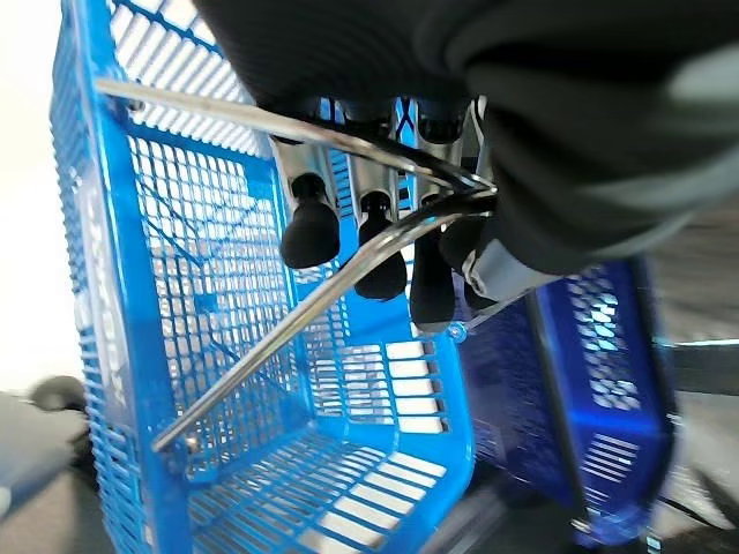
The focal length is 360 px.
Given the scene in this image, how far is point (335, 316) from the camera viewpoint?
1.383ft

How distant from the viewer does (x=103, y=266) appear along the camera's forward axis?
179 mm

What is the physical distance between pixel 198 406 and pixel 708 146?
186 mm

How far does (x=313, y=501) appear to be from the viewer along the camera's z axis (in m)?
0.295

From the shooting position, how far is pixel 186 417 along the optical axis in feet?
0.556

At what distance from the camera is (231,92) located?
290 mm

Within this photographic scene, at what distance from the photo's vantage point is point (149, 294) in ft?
0.601

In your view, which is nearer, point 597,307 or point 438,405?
point 438,405

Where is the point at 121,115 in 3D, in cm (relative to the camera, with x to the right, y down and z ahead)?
(-12.5, -8.9, 17.7)

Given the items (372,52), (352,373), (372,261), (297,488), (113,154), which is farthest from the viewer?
(352,373)

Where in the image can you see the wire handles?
[291, 317]

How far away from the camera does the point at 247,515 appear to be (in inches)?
10.68

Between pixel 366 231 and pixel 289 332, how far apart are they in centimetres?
4.7

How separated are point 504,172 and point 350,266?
2.01 inches

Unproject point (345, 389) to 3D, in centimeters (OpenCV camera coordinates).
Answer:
(-3.6, 10.6, 41.5)

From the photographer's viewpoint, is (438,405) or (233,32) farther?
(438,405)

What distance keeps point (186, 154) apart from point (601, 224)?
37.8 cm

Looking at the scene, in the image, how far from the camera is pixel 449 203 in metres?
0.102
